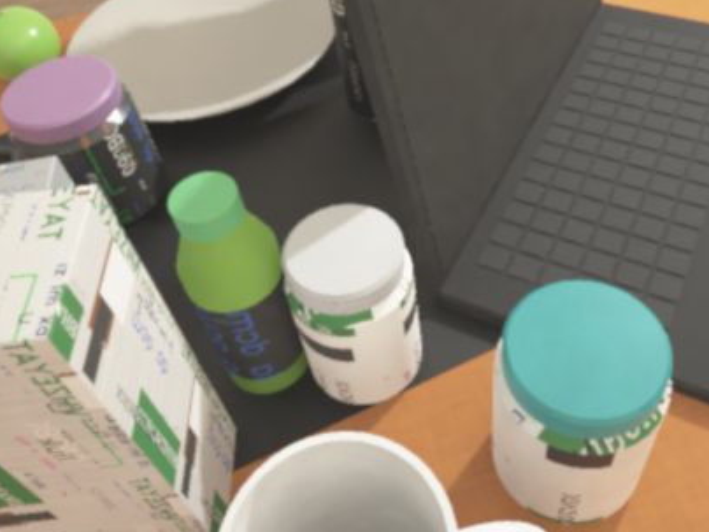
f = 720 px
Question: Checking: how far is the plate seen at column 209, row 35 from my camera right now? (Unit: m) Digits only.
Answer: 0.620

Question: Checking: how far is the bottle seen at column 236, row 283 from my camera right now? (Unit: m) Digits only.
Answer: 0.333

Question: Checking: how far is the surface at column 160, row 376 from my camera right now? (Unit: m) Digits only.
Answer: 0.295

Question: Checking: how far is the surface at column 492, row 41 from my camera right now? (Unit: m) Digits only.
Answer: 0.398

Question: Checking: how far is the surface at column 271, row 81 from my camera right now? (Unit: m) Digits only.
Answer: 0.558

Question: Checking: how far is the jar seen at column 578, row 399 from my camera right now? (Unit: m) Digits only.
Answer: 0.270

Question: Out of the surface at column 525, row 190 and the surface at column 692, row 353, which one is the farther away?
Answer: surface at column 525, row 190

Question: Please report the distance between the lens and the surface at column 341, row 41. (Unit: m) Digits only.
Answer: 0.484

